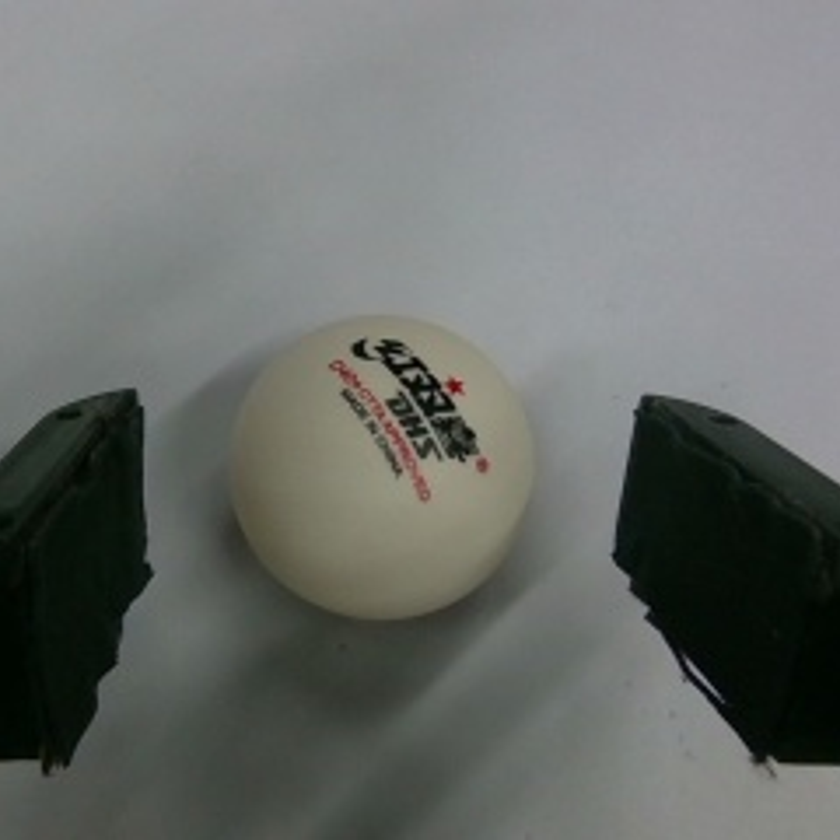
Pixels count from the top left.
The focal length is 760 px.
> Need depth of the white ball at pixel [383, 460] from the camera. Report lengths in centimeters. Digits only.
8.3
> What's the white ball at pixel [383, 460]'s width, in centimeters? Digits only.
3.6
